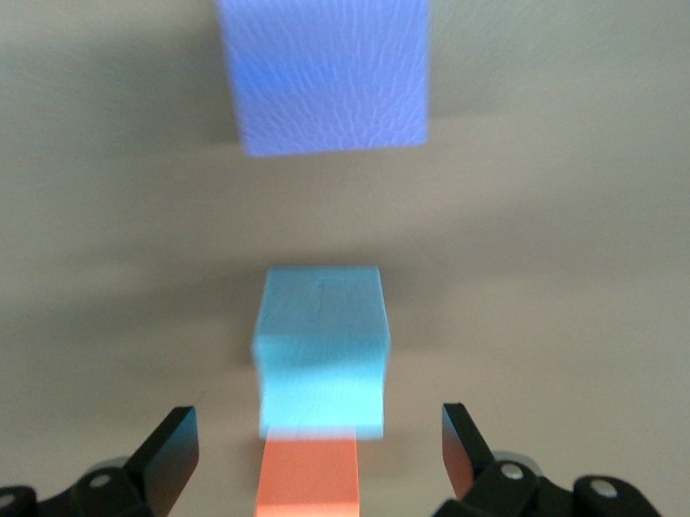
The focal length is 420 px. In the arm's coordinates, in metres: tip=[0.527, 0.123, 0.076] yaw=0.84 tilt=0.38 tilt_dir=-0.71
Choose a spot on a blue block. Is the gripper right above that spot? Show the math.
Blue block: at (321, 357)
Spot straight below the gripper: (321, 373)
Error right in the image ≈ 0.000 m
Error up in the image ≈ 0.008 m
Image right, in the arm's axes = (cos(yaw), sin(yaw)) = (cos(0.84), sin(0.84)) = (0.667, 0.745)
Image up, in the arm's axes = (-sin(yaw), cos(yaw)) = (-0.745, 0.667)
Move = error right · image right + error up · image up = 0.000 · (0.667, 0.745) + 0.008 · (-0.745, 0.667) = (-0.006, 0.005) m
Goal = tip + move = (0.527, 0.123) + (-0.006, 0.005) = (0.521, 0.128) m
Length of the move = √((-0.006)² + 0.005²) = 0.008 m
Lined up (within 0.02 m)? 0.008 < 0.02, so yes
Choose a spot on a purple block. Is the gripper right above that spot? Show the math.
Purple block: at (325, 75)
Spot straight below the gripper: (321, 373)
Error right in the image ≈ 0.006 m
Error up in the image ≈ 0.119 m
Image right, in the arm's axes = (cos(yaw), sin(yaw)) = (cos(0.84), sin(0.84)) = (0.667, 0.745)
Image up, in the arm's axes = (-sin(yaw), cos(yaw)) = (-0.745, 0.667)
Move = error right · image right + error up · image up = 0.006 · (0.667, 0.745) + 0.119 · (-0.745, 0.667) = (-0.085, 0.084) m
Goal = tip + move = (0.527, 0.123) + (-0.085, 0.084) = (0.442, 0.207) m
Length of the move = √((-0.085)² + 0.084²) = 0.120 m
Lined up (within 0.02 m)? 0.120 ≥ 0.02, so no
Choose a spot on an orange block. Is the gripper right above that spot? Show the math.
Orange block: at (311, 478)
Spot straight below the gripper: (321, 373)
Error right in the image ≈ -0.012 m
Error up in the image ≈ -0.117 m
Image right, in the arm's axes = (cos(yaw), sin(yaw)) = (cos(0.84), sin(0.84)) = (0.667, 0.745)
Image up, in the arm's axes = (-sin(yaw), cos(yaw)) = (-0.745, 0.667)
Move = error right · image right + error up · image up = -0.012 · (0.667, 0.745) + (-0.117) · (-0.745, 0.667) = (0.079, -0.087) m
Goal = tip + move = (0.527, 0.123) + (0.079, -0.087) = (0.606, 0.036) m
Length of the move = √(0.079² + (-0.087)²) = 0.118 m
Lined up (within 0.02 m)? 0.118 ≥ 0.02, so no
